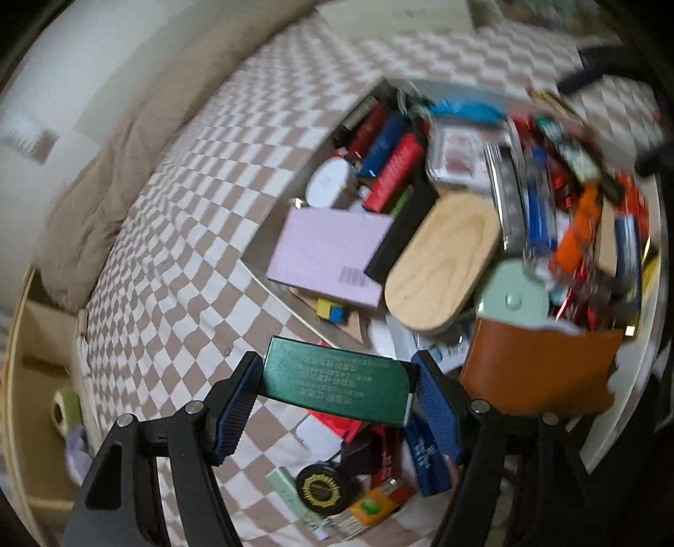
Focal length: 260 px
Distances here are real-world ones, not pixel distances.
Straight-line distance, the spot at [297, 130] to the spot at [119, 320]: 52.4 cm.
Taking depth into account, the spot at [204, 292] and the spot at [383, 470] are 29.5 cm apart.
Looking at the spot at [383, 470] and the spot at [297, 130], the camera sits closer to the spot at [383, 470].
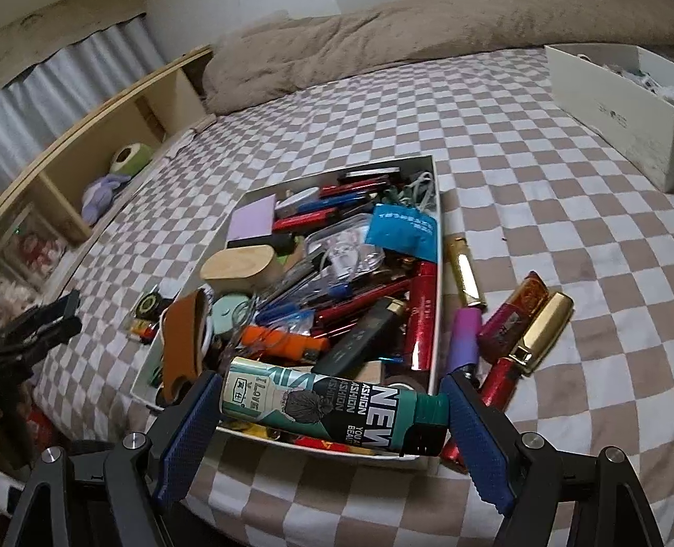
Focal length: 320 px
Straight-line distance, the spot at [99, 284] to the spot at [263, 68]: 88.1 cm.
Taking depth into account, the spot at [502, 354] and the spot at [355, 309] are 11.5 cm apart.
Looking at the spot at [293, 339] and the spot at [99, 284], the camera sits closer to the spot at [293, 339].
